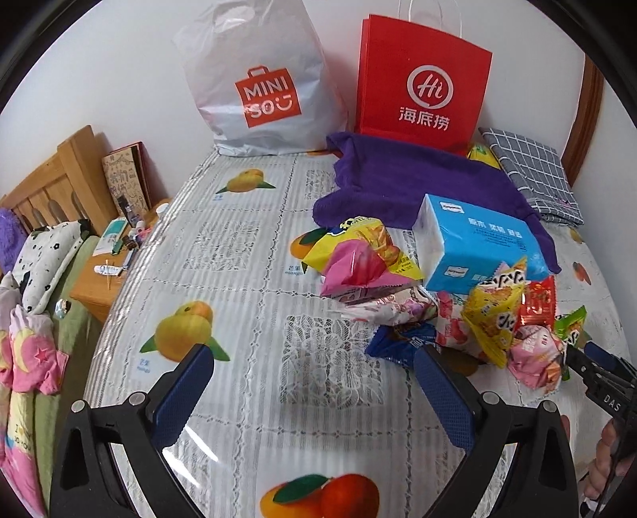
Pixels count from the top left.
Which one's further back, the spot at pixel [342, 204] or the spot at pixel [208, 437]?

spot at pixel [342, 204]

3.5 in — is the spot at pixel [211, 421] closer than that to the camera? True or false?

False

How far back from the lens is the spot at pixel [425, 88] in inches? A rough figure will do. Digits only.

11

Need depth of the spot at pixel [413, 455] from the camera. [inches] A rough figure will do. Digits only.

5

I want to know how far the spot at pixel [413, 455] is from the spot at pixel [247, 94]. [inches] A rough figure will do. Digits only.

19

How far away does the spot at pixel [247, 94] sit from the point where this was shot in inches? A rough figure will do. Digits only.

12

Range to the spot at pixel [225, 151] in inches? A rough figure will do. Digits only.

15

